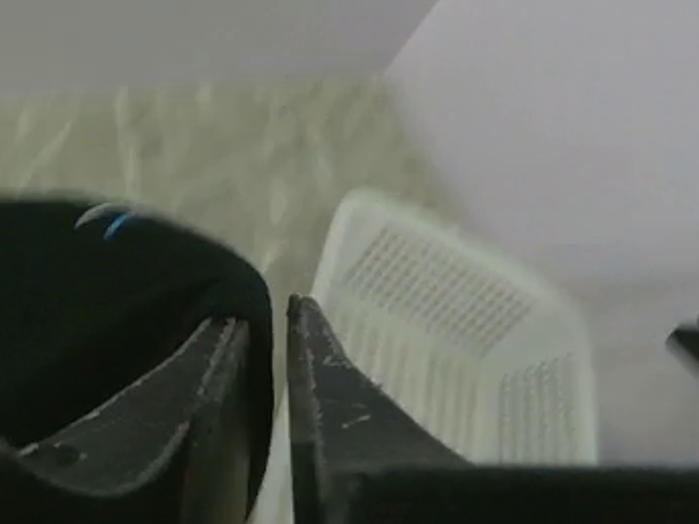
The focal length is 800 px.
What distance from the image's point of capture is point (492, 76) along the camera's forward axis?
0.858m

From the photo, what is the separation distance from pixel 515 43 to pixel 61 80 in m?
0.457

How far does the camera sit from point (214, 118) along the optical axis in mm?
780

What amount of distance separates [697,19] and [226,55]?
0.434 meters

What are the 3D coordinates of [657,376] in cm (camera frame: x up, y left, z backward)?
(-11.1, -29.9, -79.8)

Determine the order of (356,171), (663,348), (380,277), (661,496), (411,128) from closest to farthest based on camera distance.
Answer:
1. (661,496)
2. (380,277)
3. (663,348)
4. (356,171)
5. (411,128)

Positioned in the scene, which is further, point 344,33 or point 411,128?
point 411,128

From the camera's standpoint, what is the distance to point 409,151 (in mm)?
908

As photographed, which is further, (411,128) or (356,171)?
(411,128)

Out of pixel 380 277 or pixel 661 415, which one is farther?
pixel 661 415

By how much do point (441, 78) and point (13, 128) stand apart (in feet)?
1.565

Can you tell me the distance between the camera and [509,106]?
33.62 inches

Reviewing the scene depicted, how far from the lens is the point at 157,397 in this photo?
0.094 m

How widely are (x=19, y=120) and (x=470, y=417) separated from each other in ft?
1.589

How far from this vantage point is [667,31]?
714mm

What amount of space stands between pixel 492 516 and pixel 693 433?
82.9 cm

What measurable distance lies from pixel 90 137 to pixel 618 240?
513mm

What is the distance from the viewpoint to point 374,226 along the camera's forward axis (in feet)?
2.269

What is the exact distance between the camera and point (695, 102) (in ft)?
2.333

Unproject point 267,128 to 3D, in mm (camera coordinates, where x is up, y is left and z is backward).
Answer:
(137, 85, -809)

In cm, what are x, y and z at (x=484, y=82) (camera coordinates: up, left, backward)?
(19.7, -14.7, -86.9)

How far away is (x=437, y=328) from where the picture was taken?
2.494 feet

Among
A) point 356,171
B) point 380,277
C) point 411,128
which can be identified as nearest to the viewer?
point 380,277
